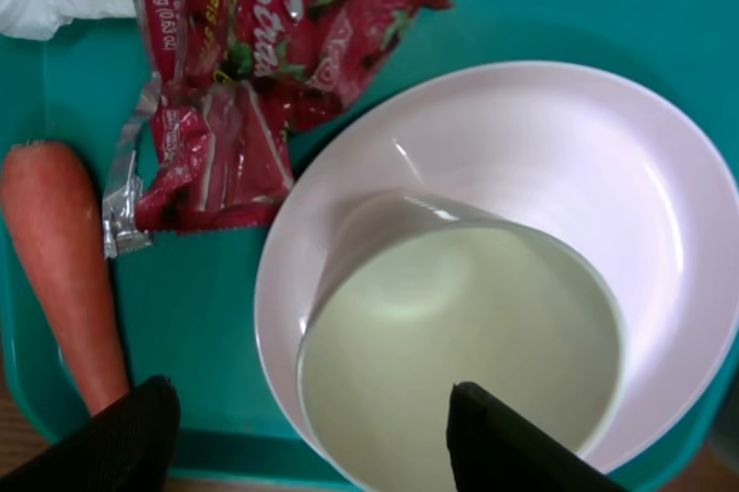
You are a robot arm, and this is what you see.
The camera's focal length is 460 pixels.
Q: State whether the teal serving tray near x=669, y=31 appears to the right or left of the fingertips in the image.
Options: left | right
A: right
Q: Looking at the picture, would you say the teal serving tray near x=669, y=31 is left or right of the carrot?
Options: left | right
A: right
Q: Moving the gripper 18 cm ahead, are its fingertips carried past the teal serving tray near x=669, y=31?
Options: No | Yes
A: Yes
